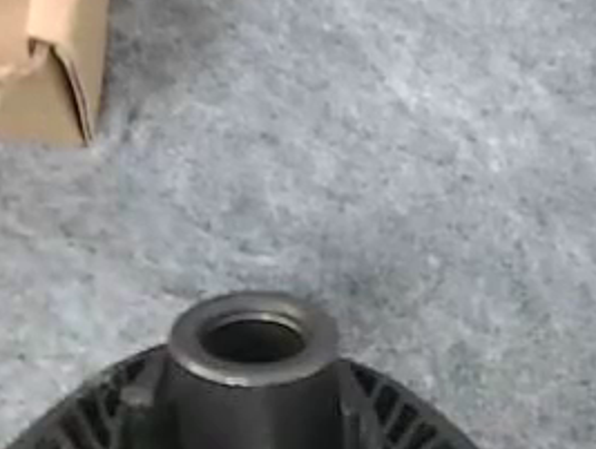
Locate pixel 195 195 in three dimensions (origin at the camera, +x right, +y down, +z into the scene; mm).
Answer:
(-16, -5, 160)

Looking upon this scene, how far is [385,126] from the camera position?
165mm

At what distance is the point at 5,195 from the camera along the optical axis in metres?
0.158

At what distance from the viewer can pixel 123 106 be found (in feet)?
0.536

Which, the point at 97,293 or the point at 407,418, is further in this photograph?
the point at 97,293

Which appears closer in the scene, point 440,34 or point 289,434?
point 289,434

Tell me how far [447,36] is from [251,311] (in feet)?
0.229

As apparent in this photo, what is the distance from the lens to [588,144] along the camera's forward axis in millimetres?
166

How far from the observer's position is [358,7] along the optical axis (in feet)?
0.562

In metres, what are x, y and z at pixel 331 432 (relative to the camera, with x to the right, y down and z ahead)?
(0.004, 0.025, 0.120)

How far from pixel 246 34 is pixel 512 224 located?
0.054 meters

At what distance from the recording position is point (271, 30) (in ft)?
0.554

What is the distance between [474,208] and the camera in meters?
0.162

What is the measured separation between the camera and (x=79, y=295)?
15.4cm

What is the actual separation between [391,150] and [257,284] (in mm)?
32

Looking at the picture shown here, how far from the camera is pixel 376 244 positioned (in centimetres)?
15.9

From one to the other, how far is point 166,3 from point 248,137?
0.028 m

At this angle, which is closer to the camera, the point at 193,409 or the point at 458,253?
the point at 193,409

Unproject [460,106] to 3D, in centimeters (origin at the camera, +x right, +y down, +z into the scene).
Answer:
(2.7, -2.0, 16.7)

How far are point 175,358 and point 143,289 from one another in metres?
0.041

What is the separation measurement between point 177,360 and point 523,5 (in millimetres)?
95
